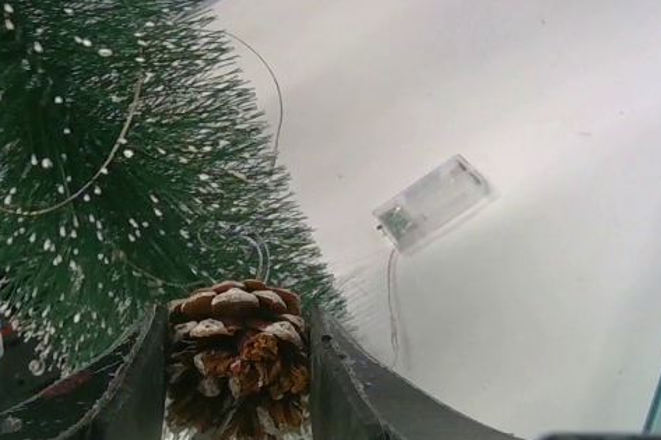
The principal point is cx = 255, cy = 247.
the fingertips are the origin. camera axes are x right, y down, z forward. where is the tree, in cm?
(-4.6, -6.2, -1.3)
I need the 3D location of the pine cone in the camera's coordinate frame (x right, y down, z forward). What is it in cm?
(-0.4, 2.8, 12.5)
